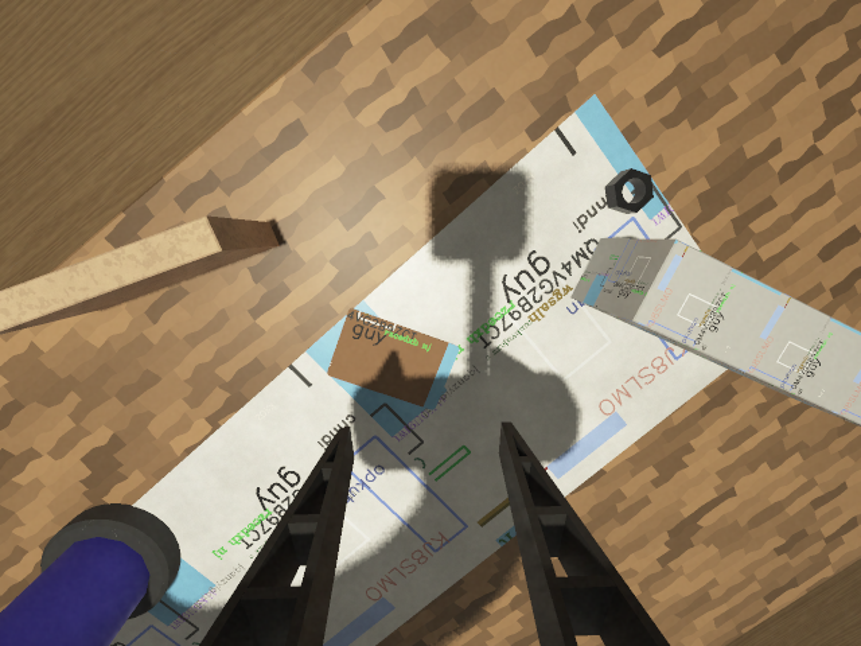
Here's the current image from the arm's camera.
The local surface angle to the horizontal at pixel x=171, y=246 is 0 degrees.
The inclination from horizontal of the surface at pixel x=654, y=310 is 0 degrees.
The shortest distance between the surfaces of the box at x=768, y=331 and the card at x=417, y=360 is 90 mm.
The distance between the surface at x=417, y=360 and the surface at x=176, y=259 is 166 mm.
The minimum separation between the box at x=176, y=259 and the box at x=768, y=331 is 211 mm.
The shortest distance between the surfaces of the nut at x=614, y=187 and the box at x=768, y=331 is 21 mm.
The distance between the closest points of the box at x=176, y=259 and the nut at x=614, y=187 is 230 mm.
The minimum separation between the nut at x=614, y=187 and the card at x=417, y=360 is 145 mm.
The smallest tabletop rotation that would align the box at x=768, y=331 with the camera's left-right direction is 24 degrees.
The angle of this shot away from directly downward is 13 degrees.
